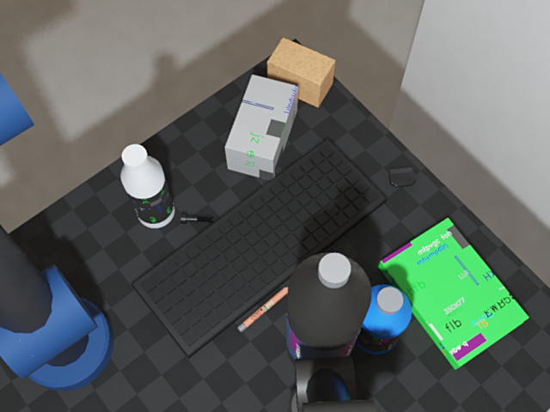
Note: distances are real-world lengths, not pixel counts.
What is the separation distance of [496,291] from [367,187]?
0.747 ft

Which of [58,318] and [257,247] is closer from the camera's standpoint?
[58,318]

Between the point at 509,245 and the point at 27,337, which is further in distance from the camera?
the point at 509,245

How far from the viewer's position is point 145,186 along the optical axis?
92.0 cm

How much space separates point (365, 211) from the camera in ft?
3.372

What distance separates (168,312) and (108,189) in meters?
0.215

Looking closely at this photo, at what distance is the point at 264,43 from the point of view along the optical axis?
2259 mm

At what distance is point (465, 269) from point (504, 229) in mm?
799

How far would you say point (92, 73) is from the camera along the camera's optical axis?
2.217 m

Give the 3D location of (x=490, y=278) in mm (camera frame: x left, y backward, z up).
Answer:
(-291, -976, -98)

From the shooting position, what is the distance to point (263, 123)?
1.024 meters

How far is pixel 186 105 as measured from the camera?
2169mm

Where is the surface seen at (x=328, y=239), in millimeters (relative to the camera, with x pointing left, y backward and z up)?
(-75, -1011, -46)

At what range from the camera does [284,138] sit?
105.1 cm

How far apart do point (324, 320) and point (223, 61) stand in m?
1.624

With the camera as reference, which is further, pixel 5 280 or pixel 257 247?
pixel 257 247

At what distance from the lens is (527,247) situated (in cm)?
168.9

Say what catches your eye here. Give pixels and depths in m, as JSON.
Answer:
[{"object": "bottle", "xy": [146, 187], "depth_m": 0.921}]
